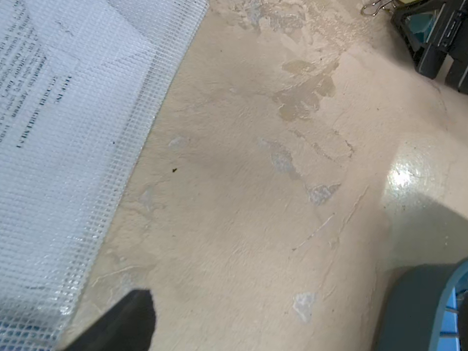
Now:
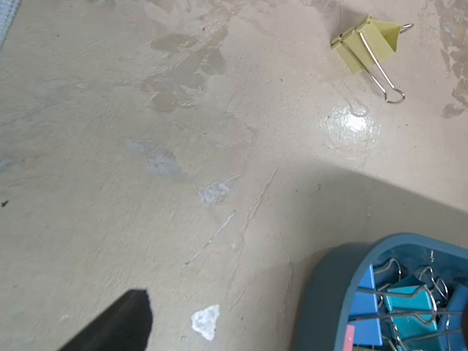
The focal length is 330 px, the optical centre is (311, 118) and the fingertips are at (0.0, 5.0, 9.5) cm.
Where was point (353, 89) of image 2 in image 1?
[437, 126]
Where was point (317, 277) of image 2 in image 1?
[401, 289]
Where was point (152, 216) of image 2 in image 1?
[271, 203]
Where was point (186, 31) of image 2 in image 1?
[308, 59]
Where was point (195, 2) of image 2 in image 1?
[316, 37]
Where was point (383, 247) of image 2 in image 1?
out of view
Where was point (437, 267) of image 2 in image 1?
out of view
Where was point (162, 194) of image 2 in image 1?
[280, 187]
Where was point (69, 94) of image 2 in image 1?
[224, 95]
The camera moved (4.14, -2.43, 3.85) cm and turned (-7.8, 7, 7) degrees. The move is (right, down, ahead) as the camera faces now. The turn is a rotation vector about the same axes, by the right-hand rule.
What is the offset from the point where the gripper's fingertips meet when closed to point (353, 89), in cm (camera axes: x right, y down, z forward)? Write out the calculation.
Match in image 1: (437, 126)
Lens distortion: small
Without the rotation = (437, 126) rotated by (7.8, -7, -7) degrees = (391, 69)
Disparity in x = 391 - 353 = 38 px
Pixels from centre = 391 - 311 = 80 px
Depth = (focal length * move right - pixels from centre * move ahead) / disparity = (330 * 4.14 - 80 * 3.85) / 38 = (1366.2 - 308) / 38 = 1058.2 / 38 = 27.8 cm
Right of the camera ~ 3.6 cm
Down from the camera ~ -2.3 cm
From the fingertips = (right, down, depth) - fingertips = (3.6, -2.3, 27.8) - (0.0, 5.0, 9.5) = (3.6, -7.3, 18.3) cm
Between the fingers? no
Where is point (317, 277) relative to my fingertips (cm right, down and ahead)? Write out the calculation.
Match in image 1: (401, 289)
Lens distortion: small
Without the rotation = (401, 289) rotated by (7.8, -7, -7) degrees = (371, 223)
Disparity in x = 371 - 317 = 54 px
Pixels from centre = 371 - 311 = 60 px
Depth = (focal length * move right - pixels from centre * move ahead) / disparity = (330 * 4.14 - 60 * 3.85) / 54 = (1366.2 - 231) / 54 = 1135.2 / 54 = 21.0 cm
Right of the camera ~ 0.4 cm
Down from the camera ~ 9.5 cm
From the fingertips = (right, down, depth) - fingertips = (0.4, 9.5, 21.0) - (0.0, 5.0, 9.5) = (0.4, 4.5, 11.5) cm
Between the fingers? no
